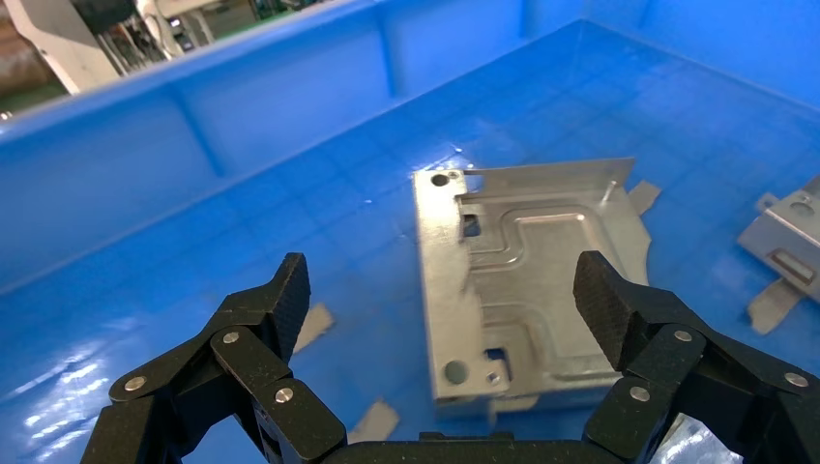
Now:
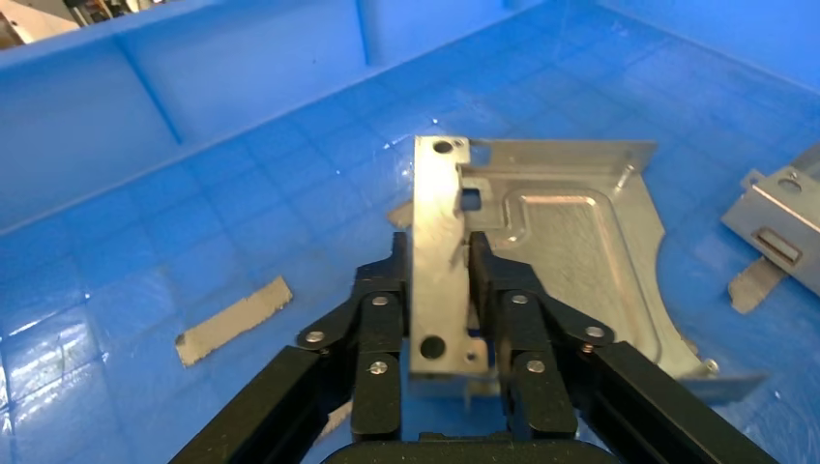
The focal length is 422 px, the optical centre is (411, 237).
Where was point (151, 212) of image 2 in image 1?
[194, 242]
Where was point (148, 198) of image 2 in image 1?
[191, 229]
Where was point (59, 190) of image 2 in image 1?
[110, 224]
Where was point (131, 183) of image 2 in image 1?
[174, 214]
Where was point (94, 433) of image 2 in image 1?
hidden
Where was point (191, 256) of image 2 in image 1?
[236, 284]
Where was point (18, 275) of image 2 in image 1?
[77, 304]
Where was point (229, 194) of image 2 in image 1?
[267, 224]
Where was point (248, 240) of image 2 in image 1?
hidden
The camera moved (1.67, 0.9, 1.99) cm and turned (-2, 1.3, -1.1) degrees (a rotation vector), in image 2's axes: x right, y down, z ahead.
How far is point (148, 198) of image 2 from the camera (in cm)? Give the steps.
In image 1: (191, 229)
Lens distortion: small
Without the rotation = (191, 229) rotated by (2, -1.3, 1.1) degrees = (179, 210)
Parallax in x = 179 - 148 = 31 px
Pixels from centre = 179 - 411 = -232 px
Depth = (focal length * move right - pixels from centre * move ahead) / parallax = (422 * 1.67 - (-232) * 1.99) / 31 = (704.74 - (-461.68)) / 31 = 1166.42 / 31 = 37.6 cm
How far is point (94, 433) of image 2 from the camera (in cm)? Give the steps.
In image 1: hidden, so can't triangulate
Depth by eye ≈ 24.3 cm
